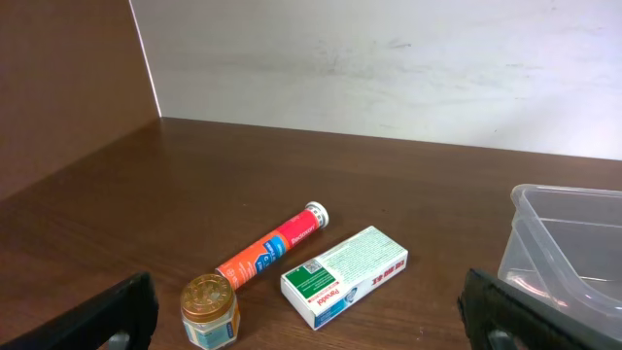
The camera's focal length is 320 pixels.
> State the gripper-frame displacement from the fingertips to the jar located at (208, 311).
Left 75 millimetres, down 118 millimetres, forward 91 millimetres
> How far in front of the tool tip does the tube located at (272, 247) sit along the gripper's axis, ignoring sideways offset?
186 millimetres
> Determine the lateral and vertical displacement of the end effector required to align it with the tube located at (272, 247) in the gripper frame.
Left 40 millimetres, down 135 millimetres
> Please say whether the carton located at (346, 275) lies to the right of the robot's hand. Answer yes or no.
Yes
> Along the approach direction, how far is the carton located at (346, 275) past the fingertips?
145 millimetres
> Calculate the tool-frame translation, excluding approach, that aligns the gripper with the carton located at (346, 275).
Right 32 millimetres, down 134 millimetres
